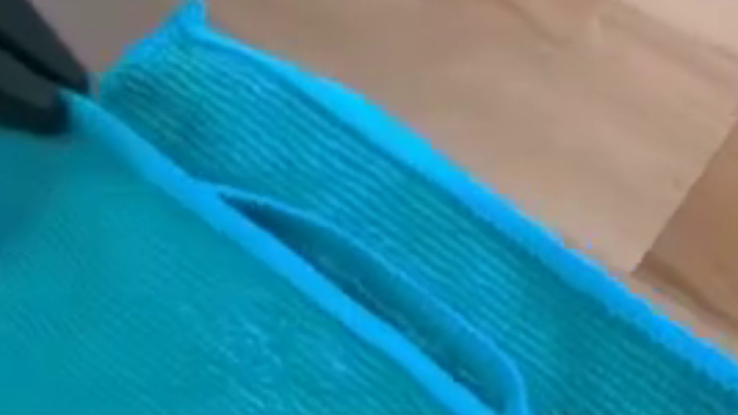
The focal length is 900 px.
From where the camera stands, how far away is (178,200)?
0.573ft

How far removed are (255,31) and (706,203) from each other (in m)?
0.10

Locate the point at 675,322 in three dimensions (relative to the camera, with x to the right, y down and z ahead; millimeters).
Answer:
(51, 19, 145)

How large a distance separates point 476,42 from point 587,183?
0.04 meters

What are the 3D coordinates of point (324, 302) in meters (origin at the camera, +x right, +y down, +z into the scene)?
(-0.008, 0.017, 0.159)

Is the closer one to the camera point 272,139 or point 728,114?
point 728,114

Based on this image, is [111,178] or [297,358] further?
[111,178]

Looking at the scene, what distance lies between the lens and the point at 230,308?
6.47 inches

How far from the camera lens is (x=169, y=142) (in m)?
0.18

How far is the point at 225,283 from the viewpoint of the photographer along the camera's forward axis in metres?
0.17

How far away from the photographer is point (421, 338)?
0.505 ft

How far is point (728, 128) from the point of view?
6.09 inches

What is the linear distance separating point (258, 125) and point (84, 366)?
56 millimetres

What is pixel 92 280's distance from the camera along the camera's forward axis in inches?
6.93

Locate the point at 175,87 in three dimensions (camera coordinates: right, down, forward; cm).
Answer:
(-3.8, -2.3, 18.6)

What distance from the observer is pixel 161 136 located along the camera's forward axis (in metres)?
0.18

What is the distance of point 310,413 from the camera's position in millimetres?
153

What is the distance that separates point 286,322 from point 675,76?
0.272ft

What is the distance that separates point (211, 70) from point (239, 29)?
0.053ft

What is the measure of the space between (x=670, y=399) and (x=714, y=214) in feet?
0.11
